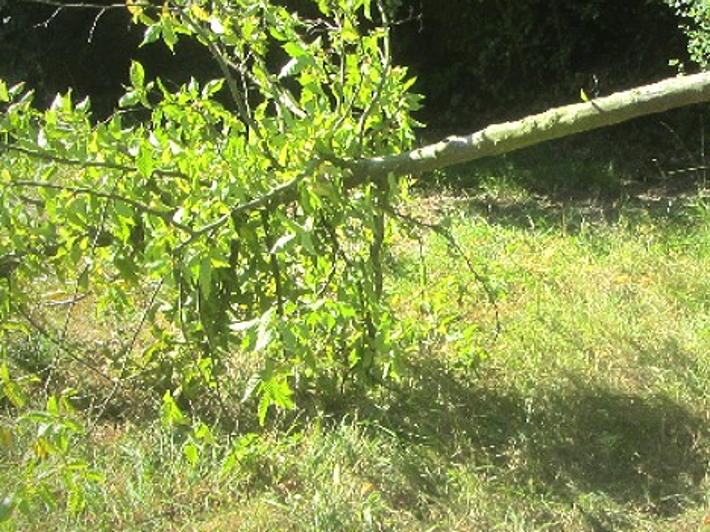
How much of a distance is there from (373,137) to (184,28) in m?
0.96

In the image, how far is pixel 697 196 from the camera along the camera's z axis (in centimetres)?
769

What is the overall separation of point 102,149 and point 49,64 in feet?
19.8

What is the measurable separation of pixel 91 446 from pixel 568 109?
7.88 ft

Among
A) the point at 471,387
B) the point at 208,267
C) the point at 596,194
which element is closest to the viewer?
the point at 208,267

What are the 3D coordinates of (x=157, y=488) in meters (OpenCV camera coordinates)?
(-0.76, 0.86, 4.60)

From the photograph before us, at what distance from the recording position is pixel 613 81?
937 centimetres

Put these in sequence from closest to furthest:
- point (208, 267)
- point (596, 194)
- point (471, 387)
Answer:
point (208, 267) → point (471, 387) → point (596, 194)

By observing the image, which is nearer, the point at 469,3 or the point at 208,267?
the point at 208,267

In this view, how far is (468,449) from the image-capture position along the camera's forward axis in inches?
186

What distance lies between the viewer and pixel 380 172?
4687 millimetres

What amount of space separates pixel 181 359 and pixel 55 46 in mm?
6065

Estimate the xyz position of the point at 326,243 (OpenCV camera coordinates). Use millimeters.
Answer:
(-110, -93, 4801)

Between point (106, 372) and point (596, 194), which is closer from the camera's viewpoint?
point (106, 372)

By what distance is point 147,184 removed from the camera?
4626mm

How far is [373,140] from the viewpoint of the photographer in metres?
4.84

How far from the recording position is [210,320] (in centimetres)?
480

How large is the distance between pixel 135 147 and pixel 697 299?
2.91m

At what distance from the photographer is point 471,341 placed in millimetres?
5140

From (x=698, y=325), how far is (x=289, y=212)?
7.01 feet

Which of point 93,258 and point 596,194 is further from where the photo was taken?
point 596,194

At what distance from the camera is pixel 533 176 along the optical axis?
850cm

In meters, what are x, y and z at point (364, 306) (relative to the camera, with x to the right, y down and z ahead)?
(0.04, 0.17, 4.77)
